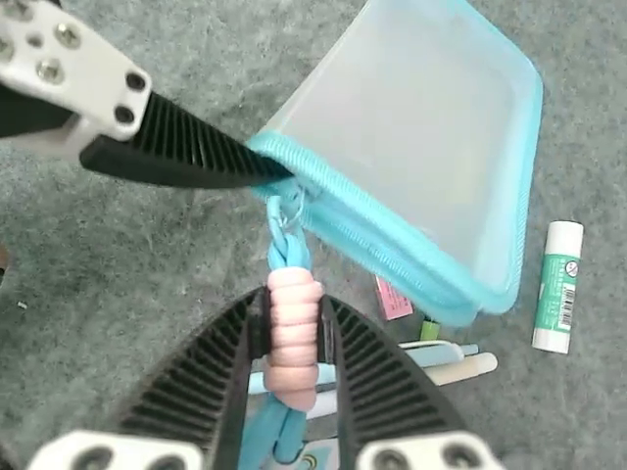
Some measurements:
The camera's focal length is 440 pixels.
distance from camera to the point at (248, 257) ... 25.8 centimeters
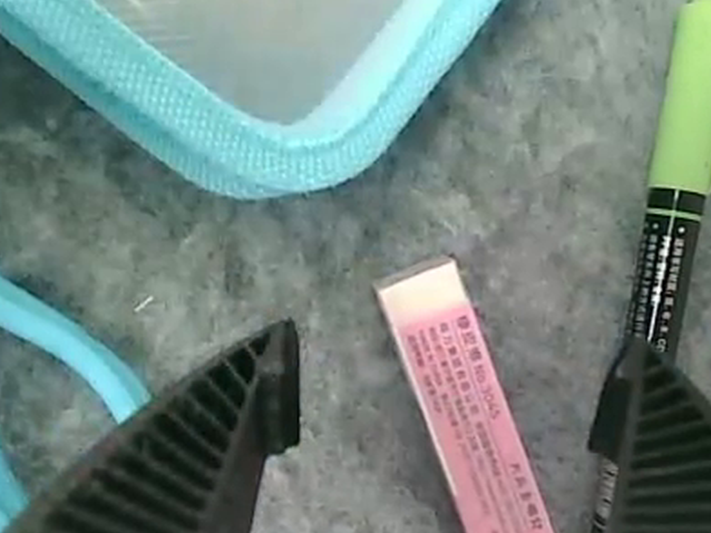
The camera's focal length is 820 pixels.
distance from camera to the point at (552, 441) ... 17.6 centimeters
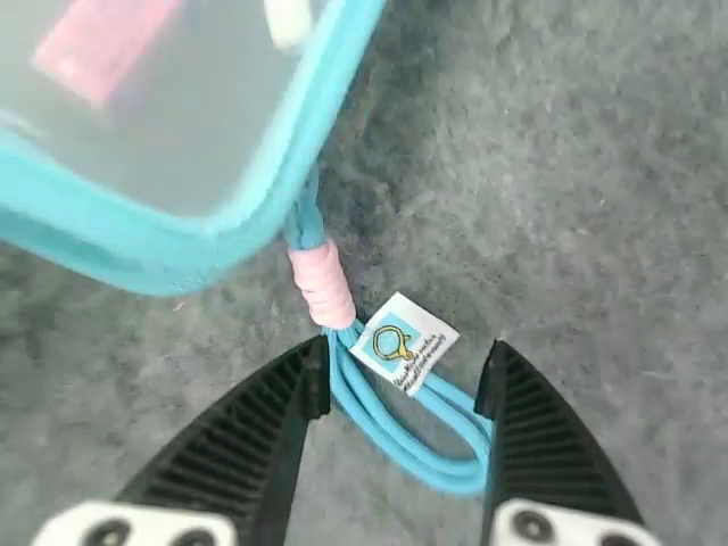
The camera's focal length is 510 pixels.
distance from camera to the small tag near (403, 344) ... 18.7 centimeters
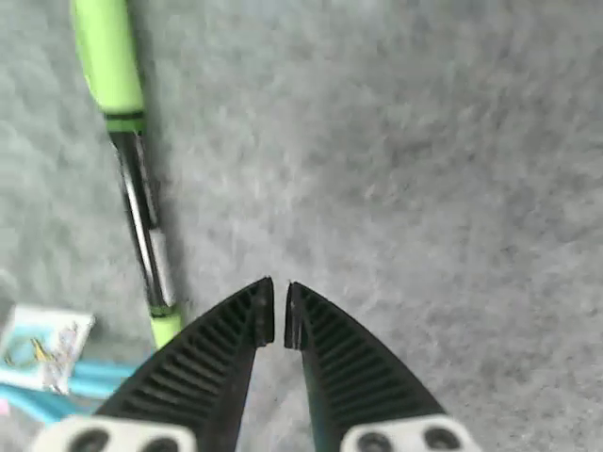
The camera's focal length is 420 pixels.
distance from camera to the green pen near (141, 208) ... 14.6 centimeters
